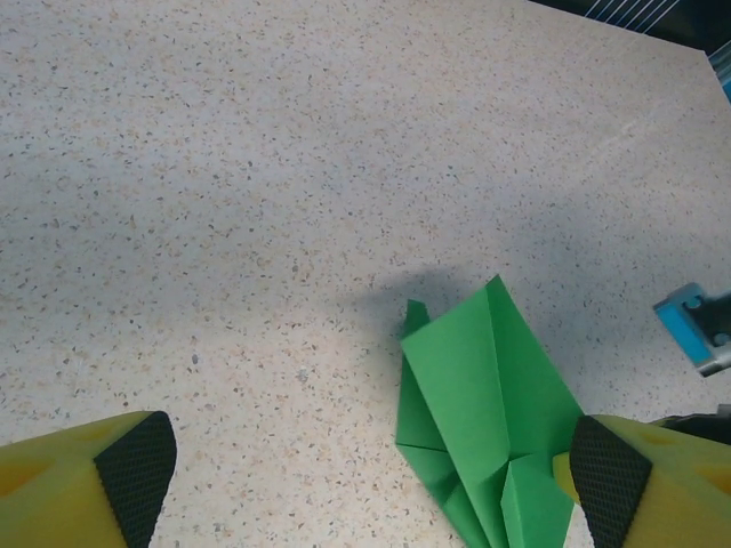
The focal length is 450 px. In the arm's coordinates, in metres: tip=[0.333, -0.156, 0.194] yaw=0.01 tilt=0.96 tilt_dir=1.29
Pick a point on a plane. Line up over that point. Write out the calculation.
Plane: at (486, 400)
Where the gripper would land: (249, 458)
Error right in the picture ~ 0.127 m
Error up in the picture ~ 0.034 m
Picture right, in the arm's axes = (cos(yaw), sin(yaw)) = (cos(0.01), sin(0.01)) = (1.000, 0.010)
Picture up, in the arm's axes = (-sin(yaw), cos(yaw)) = (-0.010, 1.000)
Move = error right * picture right + error up * picture up = 0.127 * (1.000, 0.010) + 0.034 * (-0.010, 1.000) = (0.127, 0.035) m
Target = tip + move = (0.333, -0.156) + (0.127, 0.035) = (0.460, -0.121) m
Length of the move = sqrt(0.127**2 + 0.035**2) = 0.132 m
Lined up before moving (within 0.02 m)? 0.132 >= 0.02, so no
